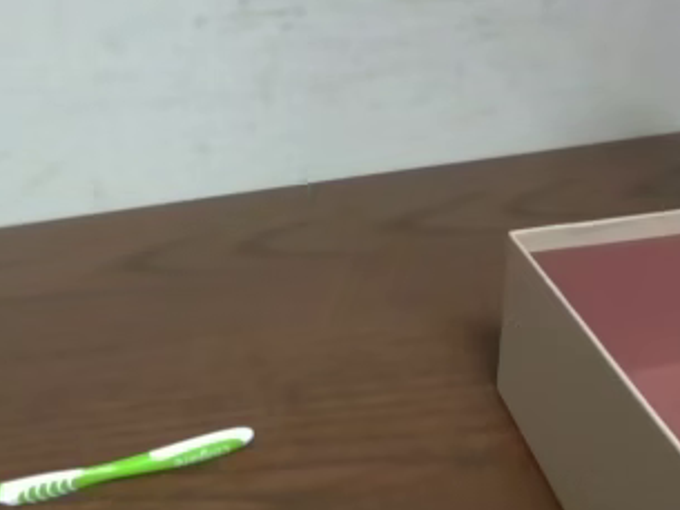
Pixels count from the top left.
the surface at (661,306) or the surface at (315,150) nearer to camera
The surface at (661,306) is closest.
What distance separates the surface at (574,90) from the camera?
It's about 25.2 inches away.
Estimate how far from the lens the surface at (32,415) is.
That's 14.8 inches.
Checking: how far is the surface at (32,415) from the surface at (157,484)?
Somewhere around 3.8 inches.
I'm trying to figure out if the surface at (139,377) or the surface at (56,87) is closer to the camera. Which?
I'd say the surface at (139,377).
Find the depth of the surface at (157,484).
Its depth is about 12.9 inches.
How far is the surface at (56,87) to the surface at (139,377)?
It's about 10.5 inches.
